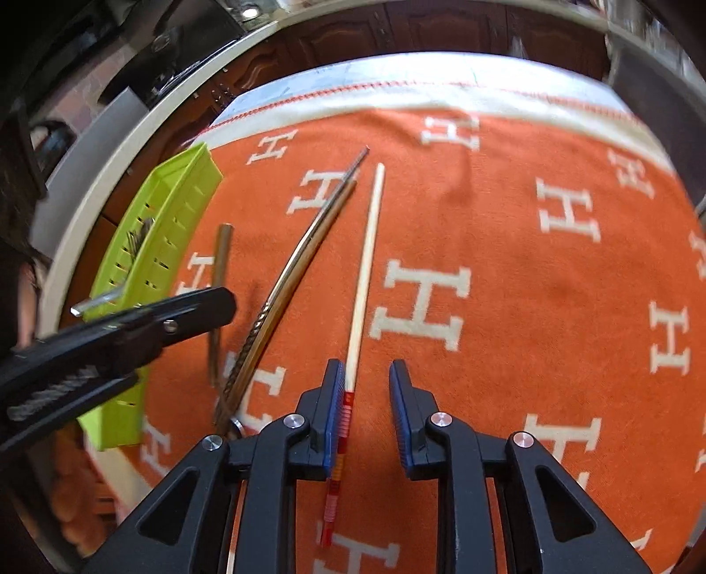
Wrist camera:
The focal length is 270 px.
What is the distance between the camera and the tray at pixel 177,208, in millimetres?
187 mm

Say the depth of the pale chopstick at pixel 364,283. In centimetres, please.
14.6 cm

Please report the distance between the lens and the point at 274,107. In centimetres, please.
27.5 cm

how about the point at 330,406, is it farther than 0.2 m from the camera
no

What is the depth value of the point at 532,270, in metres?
0.127 m

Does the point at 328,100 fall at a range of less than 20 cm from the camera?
no

